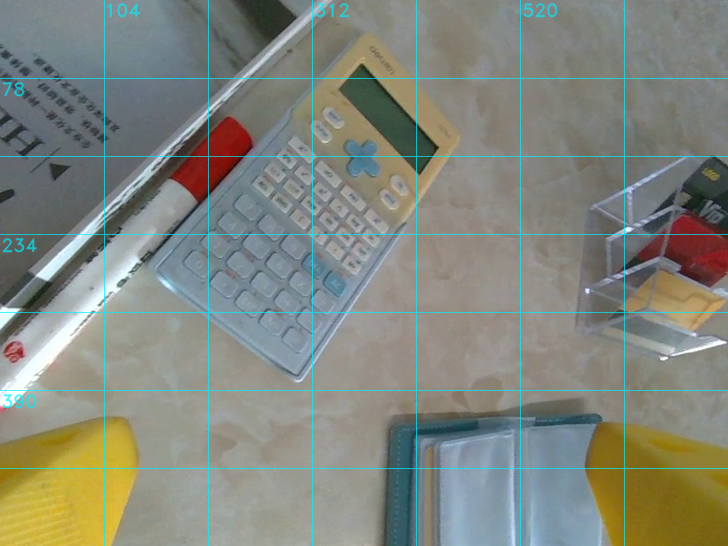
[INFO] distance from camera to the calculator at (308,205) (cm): 21
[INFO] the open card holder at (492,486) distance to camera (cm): 25
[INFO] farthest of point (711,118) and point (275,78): point (711,118)
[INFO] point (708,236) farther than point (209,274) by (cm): 11
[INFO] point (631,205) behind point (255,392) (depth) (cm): 10
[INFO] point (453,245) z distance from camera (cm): 27
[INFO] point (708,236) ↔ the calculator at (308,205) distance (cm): 26
